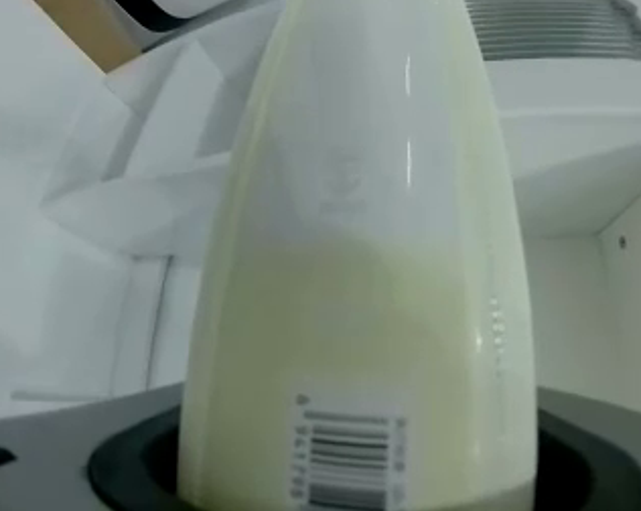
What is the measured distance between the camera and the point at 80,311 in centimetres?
48.2

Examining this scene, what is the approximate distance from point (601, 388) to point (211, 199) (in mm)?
513

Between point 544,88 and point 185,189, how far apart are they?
342 millimetres

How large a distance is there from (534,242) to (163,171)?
456 millimetres

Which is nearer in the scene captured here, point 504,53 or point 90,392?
point 504,53

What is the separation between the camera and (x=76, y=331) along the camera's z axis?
0.473 meters

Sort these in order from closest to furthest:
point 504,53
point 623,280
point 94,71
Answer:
point 504,53, point 623,280, point 94,71

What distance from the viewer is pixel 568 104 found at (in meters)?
0.155

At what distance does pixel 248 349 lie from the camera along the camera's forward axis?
69 mm

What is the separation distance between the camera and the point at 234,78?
0.474 meters

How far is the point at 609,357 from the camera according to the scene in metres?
0.275

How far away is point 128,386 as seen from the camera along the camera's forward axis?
509 millimetres

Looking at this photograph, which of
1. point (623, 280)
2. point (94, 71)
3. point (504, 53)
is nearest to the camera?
point (504, 53)

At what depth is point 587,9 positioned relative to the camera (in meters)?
0.177

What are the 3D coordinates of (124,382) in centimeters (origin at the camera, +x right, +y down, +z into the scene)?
(-36.7, 23.8, 51.5)

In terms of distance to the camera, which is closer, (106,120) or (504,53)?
(504,53)

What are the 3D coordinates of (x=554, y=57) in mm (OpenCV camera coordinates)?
(182, -155, 172)

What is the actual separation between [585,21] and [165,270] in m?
0.711

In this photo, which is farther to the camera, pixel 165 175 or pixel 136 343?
pixel 136 343

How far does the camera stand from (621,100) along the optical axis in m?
0.141

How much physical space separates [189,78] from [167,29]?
65.1 cm

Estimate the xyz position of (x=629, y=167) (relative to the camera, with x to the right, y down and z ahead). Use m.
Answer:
(0.277, -0.076, 0.189)
